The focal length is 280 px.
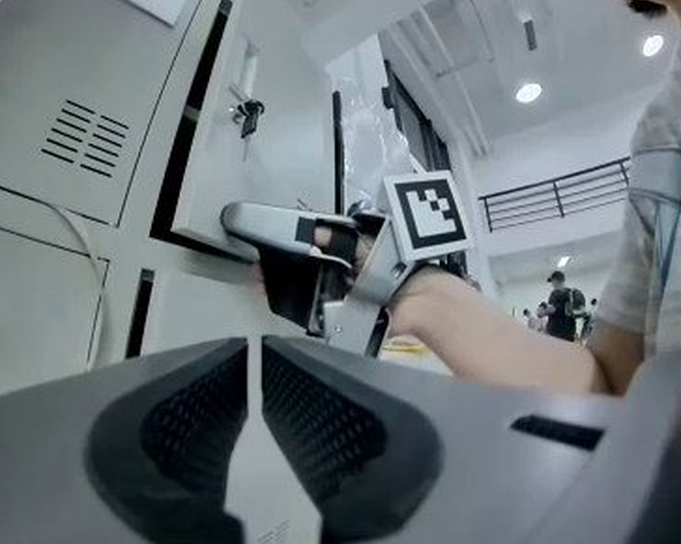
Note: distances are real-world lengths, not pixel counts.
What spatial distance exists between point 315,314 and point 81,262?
204 mm

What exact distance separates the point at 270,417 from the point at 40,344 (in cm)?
18.6

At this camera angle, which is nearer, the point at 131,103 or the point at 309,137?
the point at 131,103

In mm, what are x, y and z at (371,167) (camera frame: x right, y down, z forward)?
(86, -260, 699)

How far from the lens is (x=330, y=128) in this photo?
50.4 cm

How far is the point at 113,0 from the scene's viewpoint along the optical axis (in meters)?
0.153

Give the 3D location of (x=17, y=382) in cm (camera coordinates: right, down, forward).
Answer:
(-21.8, 10.0, 12.0)

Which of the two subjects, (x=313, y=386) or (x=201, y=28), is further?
(x=201, y=28)

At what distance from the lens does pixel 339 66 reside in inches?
61.77

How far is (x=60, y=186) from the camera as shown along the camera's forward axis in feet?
0.480

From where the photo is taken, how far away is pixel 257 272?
1.053 ft

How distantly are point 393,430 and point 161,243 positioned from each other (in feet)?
0.804

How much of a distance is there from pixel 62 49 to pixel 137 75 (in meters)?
0.084

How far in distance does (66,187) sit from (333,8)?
1.479m

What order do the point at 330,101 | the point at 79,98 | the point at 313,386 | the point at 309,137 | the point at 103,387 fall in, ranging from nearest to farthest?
the point at 103,387 → the point at 313,386 → the point at 79,98 → the point at 309,137 → the point at 330,101

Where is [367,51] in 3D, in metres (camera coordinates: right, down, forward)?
(0.356, -1.898, 2.076)

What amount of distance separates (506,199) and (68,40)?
22.796 feet

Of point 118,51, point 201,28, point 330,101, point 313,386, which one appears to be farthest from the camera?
point 330,101

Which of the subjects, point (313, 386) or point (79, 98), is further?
point (79, 98)

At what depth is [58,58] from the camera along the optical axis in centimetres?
12.3

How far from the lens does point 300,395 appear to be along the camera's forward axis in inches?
3.86

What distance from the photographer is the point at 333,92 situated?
2.049 ft

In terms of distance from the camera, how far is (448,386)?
0.087 meters
